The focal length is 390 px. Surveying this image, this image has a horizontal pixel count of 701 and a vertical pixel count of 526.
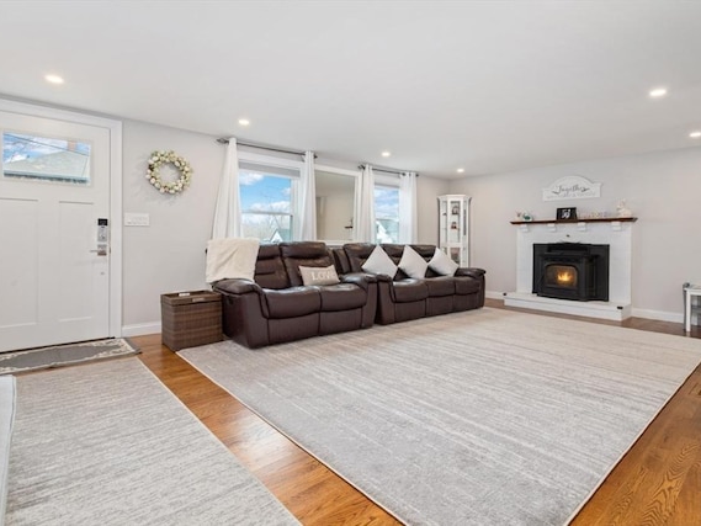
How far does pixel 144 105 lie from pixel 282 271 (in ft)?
7.16

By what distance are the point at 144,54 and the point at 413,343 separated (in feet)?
10.7

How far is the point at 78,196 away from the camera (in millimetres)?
4011

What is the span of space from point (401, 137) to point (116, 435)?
13.5ft

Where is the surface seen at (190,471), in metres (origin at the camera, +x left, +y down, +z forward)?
(0.69, 0.91, 1.73)

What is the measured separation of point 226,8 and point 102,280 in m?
3.16

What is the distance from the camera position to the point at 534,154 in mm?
5581

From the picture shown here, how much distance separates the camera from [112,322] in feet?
13.9

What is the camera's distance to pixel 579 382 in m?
2.74

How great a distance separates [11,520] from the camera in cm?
144

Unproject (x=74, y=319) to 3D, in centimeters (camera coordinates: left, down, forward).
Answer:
(276, 57, 404)

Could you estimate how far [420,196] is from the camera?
291 inches

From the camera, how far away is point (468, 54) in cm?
266

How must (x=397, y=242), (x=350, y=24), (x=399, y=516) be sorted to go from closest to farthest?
(x=399, y=516) → (x=350, y=24) → (x=397, y=242)

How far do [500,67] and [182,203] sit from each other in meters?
3.62

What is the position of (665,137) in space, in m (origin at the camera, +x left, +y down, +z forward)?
(-3.79, -1.51, 4.51)

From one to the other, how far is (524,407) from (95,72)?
3900 millimetres

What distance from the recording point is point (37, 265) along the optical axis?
3831 mm

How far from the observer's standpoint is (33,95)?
3644mm

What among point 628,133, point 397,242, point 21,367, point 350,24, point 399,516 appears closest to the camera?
point 399,516

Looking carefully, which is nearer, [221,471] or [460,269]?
[221,471]

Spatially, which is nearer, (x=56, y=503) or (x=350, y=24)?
(x=56, y=503)

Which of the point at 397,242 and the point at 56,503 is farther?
the point at 397,242
